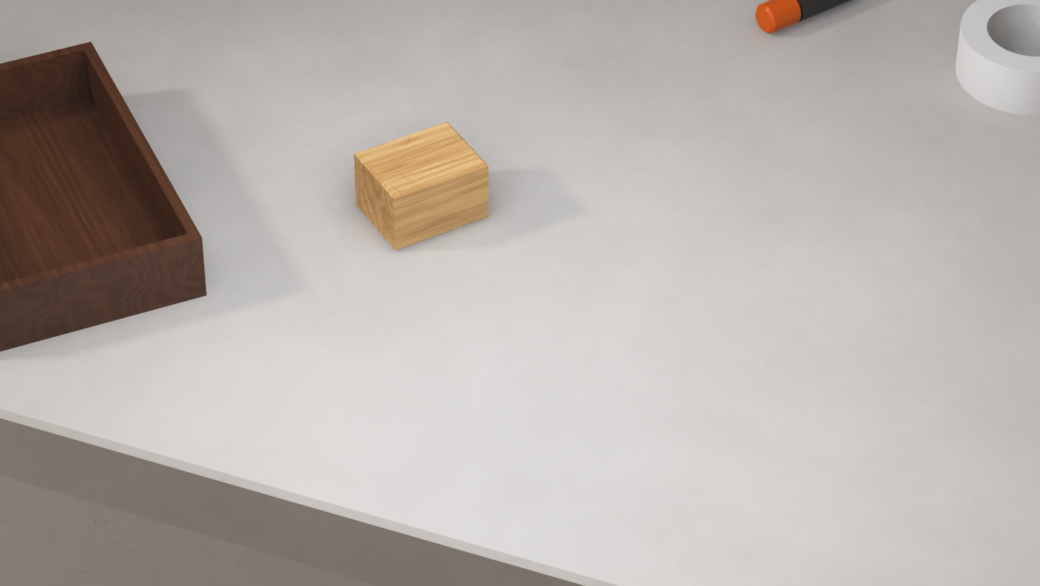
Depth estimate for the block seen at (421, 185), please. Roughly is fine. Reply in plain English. I'd estimate 103 centimeters.
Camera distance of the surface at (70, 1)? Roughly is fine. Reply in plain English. 115 centimeters from the camera.
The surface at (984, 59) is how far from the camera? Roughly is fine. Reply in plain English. The surface at (984, 59) sits about 110 centimeters away.
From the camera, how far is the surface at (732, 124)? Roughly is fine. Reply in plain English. Estimated at 110 centimeters.
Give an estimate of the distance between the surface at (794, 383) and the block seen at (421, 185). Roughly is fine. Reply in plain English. The distance is about 14 centimeters.
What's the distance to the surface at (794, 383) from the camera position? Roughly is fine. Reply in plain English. Roughly 99 centimeters from the viewpoint.
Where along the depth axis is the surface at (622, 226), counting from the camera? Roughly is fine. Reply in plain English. The camera is 105 centimeters from the surface at (622, 226).
